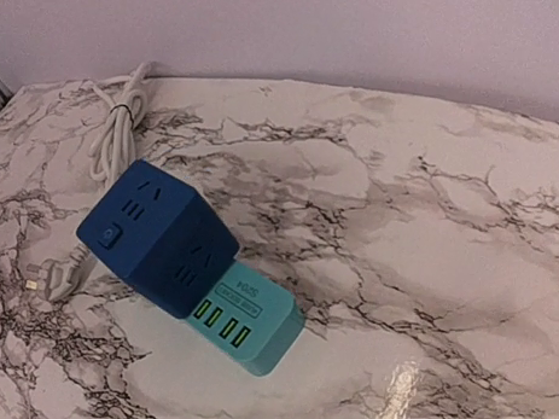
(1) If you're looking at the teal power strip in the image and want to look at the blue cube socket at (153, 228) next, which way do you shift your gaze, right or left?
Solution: Left.
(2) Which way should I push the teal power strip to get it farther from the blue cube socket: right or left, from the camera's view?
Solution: Right.
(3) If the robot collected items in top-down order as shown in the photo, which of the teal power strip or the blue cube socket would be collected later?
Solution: The teal power strip.
